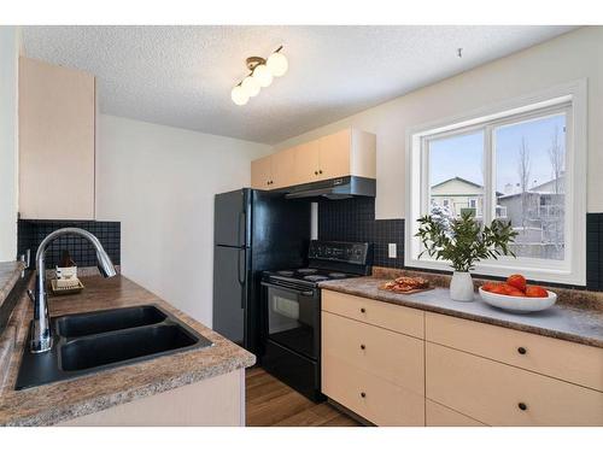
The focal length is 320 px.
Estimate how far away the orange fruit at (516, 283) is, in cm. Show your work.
Opposite edges: (507, 278), (526, 287)
Actual size ≈ 10.3 cm
Apparent size = √((526 - 507)² + (287 - 278)²) = 21 px
Depth = focal length · actual size / apparent size = 320 · 10.3 / 21 = 157.0 cm
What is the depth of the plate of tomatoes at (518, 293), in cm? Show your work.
Opposite edges: (478, 288), (557, 299)
Actual size ≈ 36.8 cm
Apparent size = √((557 - 478)² + (299 - 288)²) = 80 px
Depth = focal length · actual size / apparent size = 320 · 36.8 / 80 = 147.2 cm
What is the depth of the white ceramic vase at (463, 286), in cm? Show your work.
Opposite edges: (461, 271), (461, 301)
Actual size ≈ 16.4 cm
Apparent size = 301 - 271 = 30 px
Depth = focal length · actual size / apparent size = 320 · 16.4 / 30 = 174.9 cm
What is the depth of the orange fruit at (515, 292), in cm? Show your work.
Opposite edges: (507, 293), (524, 294)
Actual size ≈ 8.3 cm
Apparent size = √((524 - 507)² + (294 - 293)²) = 17 px
Depth = focal length · actual size / apparent size = 320 · 8.3 / 17 = 156.2 cm
